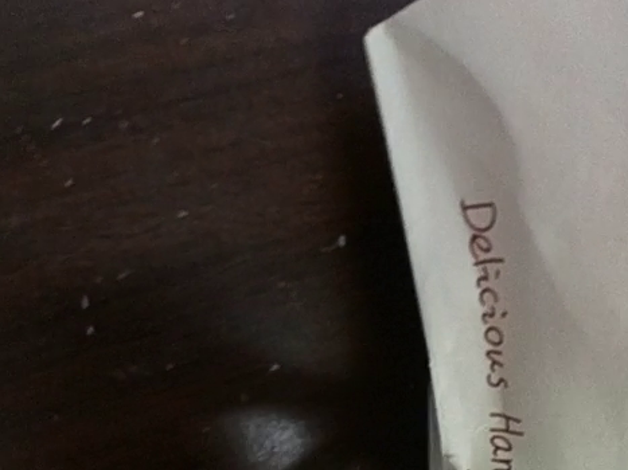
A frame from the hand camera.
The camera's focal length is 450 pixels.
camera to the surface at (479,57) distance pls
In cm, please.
7.9
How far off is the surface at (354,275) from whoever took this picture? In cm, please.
11.3
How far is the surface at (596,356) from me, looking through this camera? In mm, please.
68
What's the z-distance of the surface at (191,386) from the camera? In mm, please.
93
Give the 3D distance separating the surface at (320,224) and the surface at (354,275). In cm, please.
1.6
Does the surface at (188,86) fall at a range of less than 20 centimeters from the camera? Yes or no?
yes
